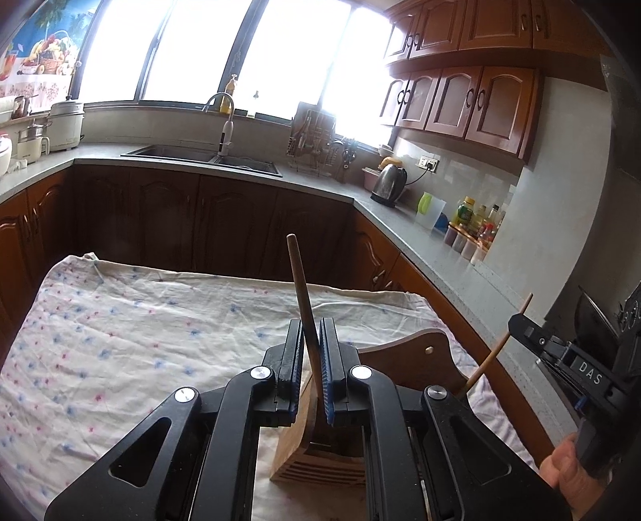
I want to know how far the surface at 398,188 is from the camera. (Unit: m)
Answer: 1.175 m
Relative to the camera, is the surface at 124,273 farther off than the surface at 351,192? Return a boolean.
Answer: false
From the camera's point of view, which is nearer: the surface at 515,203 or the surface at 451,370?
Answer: the surface at 451,370
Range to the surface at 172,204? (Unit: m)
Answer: 0.965 m
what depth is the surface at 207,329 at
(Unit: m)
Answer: 0.315 m
